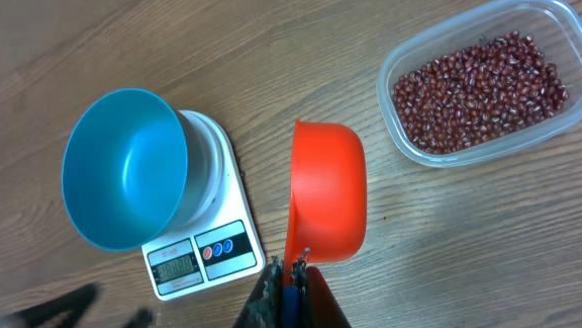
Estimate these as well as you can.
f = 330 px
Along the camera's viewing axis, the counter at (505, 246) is 0.30 m out.
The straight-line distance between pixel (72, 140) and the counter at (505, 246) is 0.46 m.
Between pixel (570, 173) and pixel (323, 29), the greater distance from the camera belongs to pixel (323, 29).
